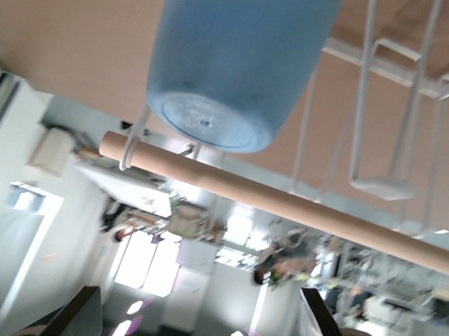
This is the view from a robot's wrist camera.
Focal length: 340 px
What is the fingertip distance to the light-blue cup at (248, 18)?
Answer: 4.9 inches
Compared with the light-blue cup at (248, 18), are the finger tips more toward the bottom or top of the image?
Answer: bottom
